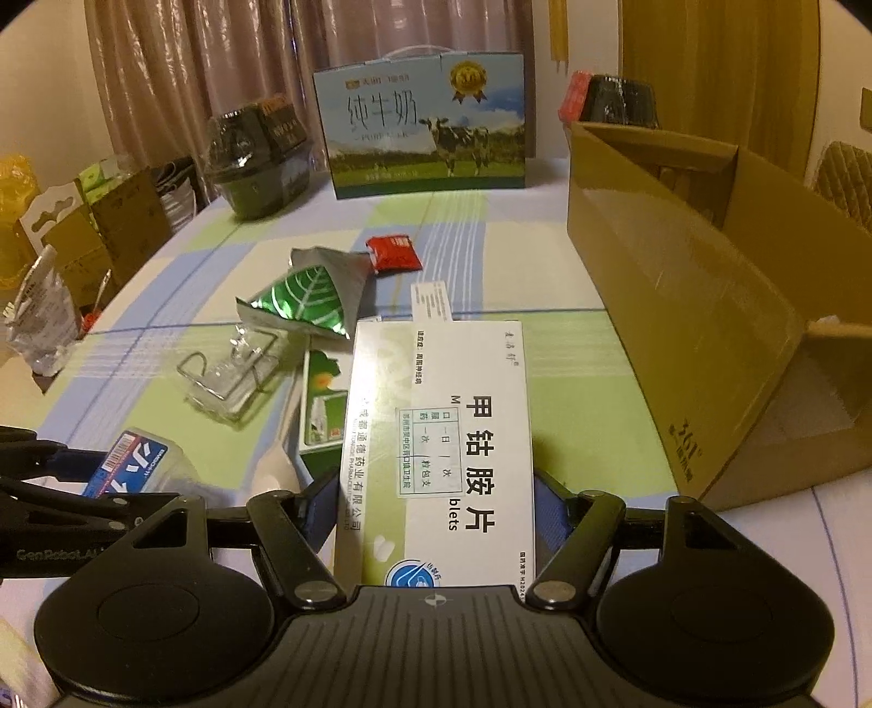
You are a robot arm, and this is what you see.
larger camera distance the red sachet near 395,254 or the white medicine box near 442,431 = red sachet
the open cardboard box near 709,305 observed depth (millimetres) = 155
the dark wrapped bowl near 262,158 depth from viewpoint (millimetres) = 466
more remote of the floss box near 134,463 and the milk carton case near 425,120 = milk carton case
